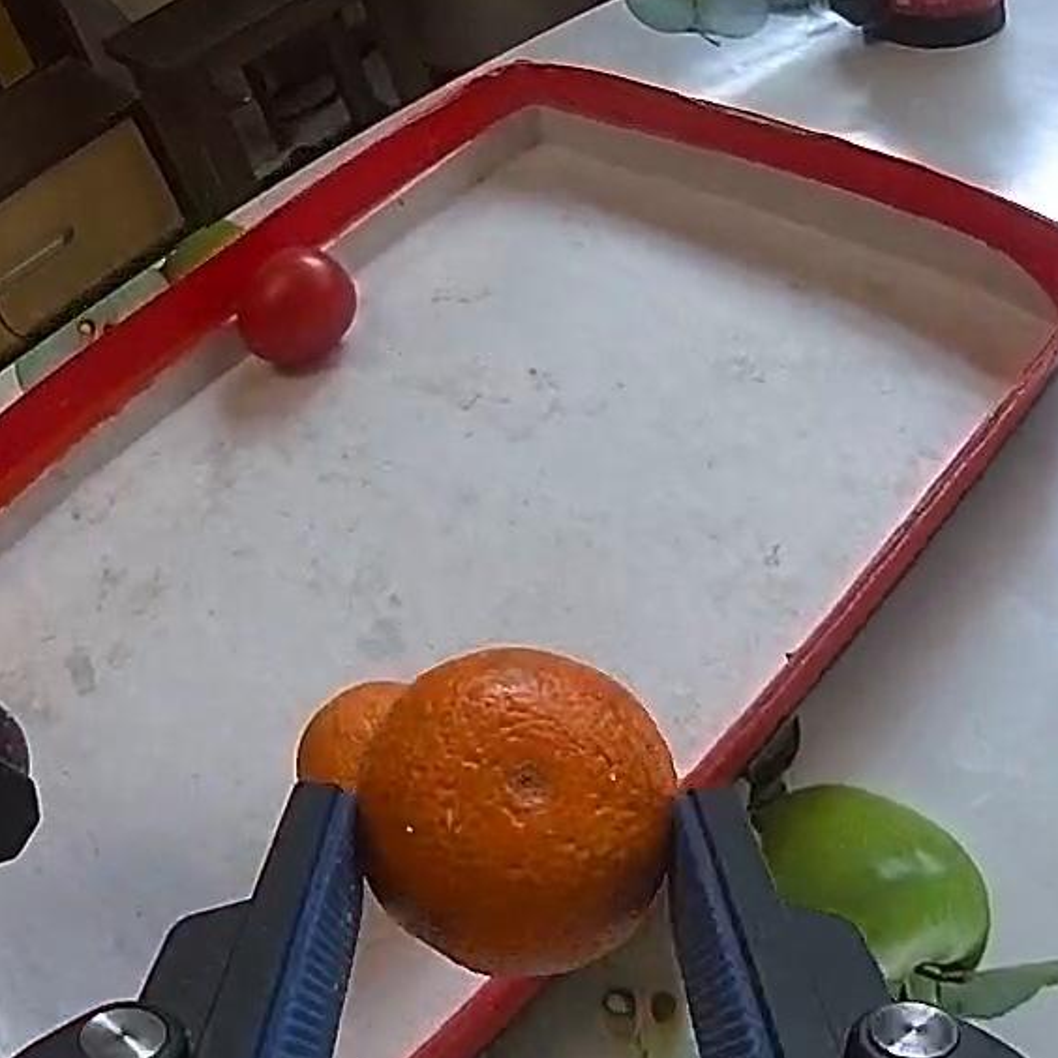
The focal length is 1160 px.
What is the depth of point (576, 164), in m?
0.361
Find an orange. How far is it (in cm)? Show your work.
Position in the image: (513, 781)
Endpoints: (493, 973), (535, 649)
Size in the image = √((535 - 493)² + (973 - 649)²) = 327 px
True size ≈ 3.4 cm
Depth = focal length · true size / size in the image = 1160 · 3.4 / 327 = 12.1 cm
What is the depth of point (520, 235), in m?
0.341
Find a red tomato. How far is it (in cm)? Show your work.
Position in the image: (293, 306)
Endpoints: (266, 361), (329, 256)
Size in the image = √((329 - 266)² + (361 - 256)²) = 122 px
True size ≈ 3.3 cm
Depth = focal length · true size / size in the image = 1160 · 3.3 / 122 = 31.4 cm
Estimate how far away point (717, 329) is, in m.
0.293
